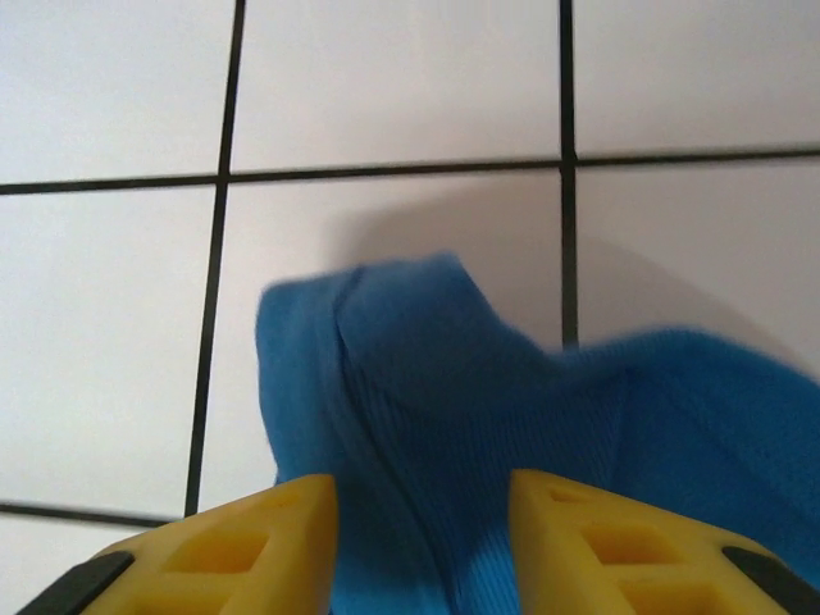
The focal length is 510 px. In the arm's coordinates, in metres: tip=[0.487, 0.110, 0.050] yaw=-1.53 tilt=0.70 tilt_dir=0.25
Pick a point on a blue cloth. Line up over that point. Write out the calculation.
Blue cloth: pixel (400, 390)
Spot straight below the gripper: (428, 493)
Error right in the picture: about -0.004 m
Error up in the picture: about 0.021 m
Picture right, in the arm's axes = (cos(yaw), sin(yaw)) = (cos(-1.53), sin(-1.53)) = (0.041, -0.999)
Picture up, in the arm's axes = (-sin(yaw), cos(yaw)) = (0.999, 0.041)
Move = error right * picture right + error up * picture up = -0.004 * (0.041, -0.999) + 0.021 * (0.999, 0.041) = (0.021, 0.005) m
Goal = tip + move = (0.487, 0.110) + (0.021, 0.005) = (0.508, 0.115) m
Length of the move = sqrt(0.021^2 + 0.005^2) = 0.022 m
Lined up already (within 0.02 m)? 0.022 >= 0.02, so no
